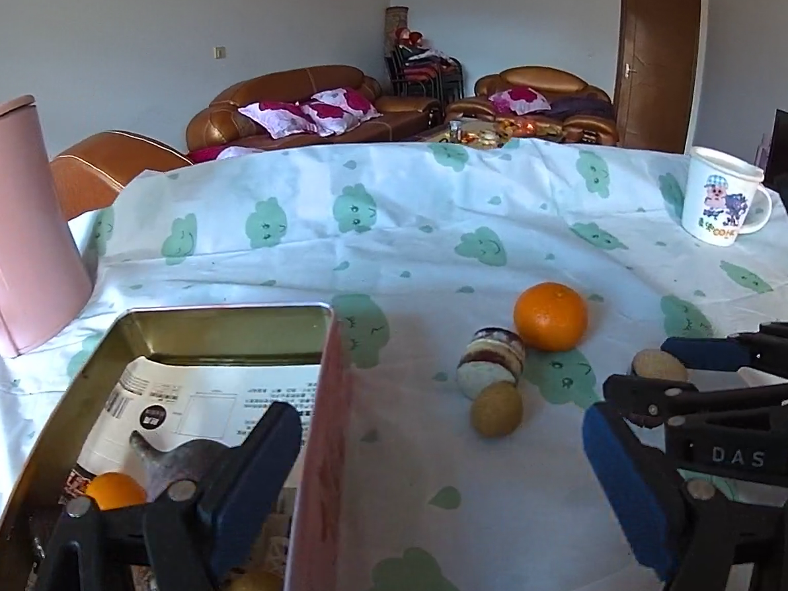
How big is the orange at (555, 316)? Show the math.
True span ≈ 4.6 cm
Edges: (513, 316), (588, 316)
Span in pixels = 588 - 513 = 75 px
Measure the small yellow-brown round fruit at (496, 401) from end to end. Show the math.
True span ≈ 2.7 cm
Edges: (496, 382), (496, 437)
Span in pixels = 437 - 382 = 55 px
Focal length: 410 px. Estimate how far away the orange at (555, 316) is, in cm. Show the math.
Distance from the camera = focal length × true span / span in pixels = 410 × 4.6 / 75 = 25.1 cm
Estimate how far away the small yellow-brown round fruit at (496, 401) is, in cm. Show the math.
Distance from the camera = focal length × true span / span in pixels = 410 × 2.7 / 55 = 20.1 cm
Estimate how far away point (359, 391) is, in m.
0.218
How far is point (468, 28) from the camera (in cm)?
372.4
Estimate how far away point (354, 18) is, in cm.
334.0
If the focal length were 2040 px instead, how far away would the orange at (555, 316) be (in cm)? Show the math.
Distance from the camera = focal length × true span / span in pixels = 2040 × 4.6 / 75 = 125.1 cm
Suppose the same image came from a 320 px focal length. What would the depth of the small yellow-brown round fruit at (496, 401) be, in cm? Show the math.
Distance from the camera = focal length × true span / span in pixels = 320 × 2.7 / 55 = 15.7 cm
